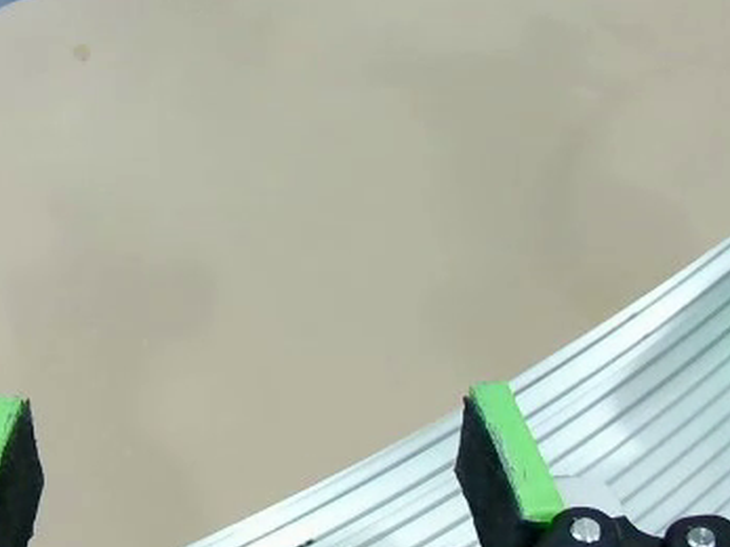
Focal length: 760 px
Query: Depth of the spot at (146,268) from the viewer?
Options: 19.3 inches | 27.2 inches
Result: 27.2 inches
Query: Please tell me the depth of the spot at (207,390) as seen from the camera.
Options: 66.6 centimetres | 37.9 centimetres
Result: 66.6 centimetres
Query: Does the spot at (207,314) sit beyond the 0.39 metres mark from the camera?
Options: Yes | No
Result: Yes
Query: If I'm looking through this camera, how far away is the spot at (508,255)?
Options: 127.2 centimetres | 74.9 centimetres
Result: 74.9 centimetres
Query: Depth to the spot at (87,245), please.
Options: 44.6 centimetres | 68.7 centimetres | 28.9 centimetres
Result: 68.7 centimetres
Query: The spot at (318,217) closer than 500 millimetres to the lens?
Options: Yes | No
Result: No
